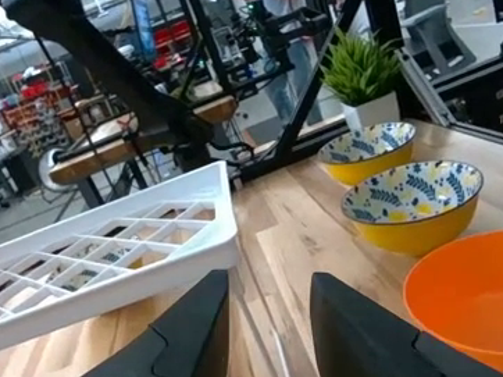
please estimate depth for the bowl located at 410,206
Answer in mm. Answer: 457 millimetres
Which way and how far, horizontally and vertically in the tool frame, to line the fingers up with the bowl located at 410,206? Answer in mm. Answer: right by 165 millimetres, down by 90 millimetres
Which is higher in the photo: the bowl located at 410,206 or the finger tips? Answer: the bowl located at 410,206
